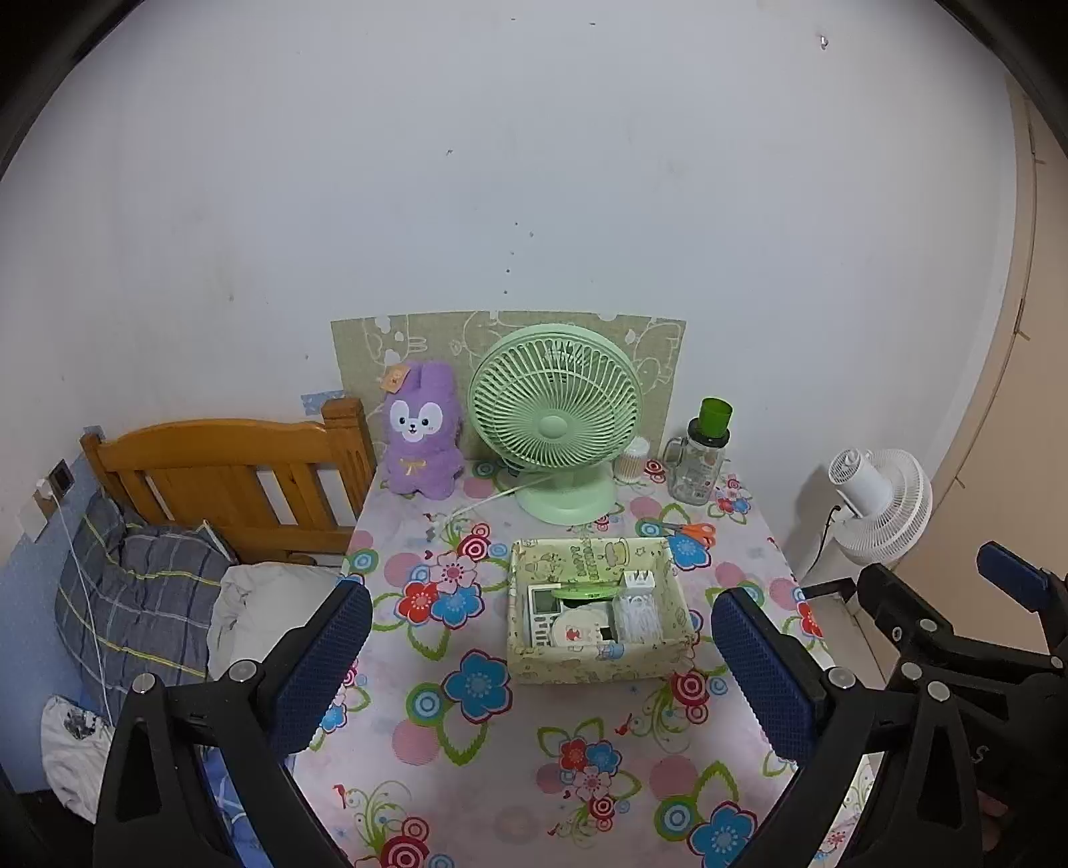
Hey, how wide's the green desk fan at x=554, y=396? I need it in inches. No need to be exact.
approximately 8 inches
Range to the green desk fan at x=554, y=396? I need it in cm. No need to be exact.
approximately 46 centimeters
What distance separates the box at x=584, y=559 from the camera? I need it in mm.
approximately 512 millimeters
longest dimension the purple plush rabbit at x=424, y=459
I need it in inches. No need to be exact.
approximately 9 inches
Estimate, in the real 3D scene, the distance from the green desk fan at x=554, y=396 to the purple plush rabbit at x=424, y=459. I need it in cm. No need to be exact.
approximately 28 centimeters
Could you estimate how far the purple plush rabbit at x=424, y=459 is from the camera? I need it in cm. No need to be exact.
approximately 65 centimeters
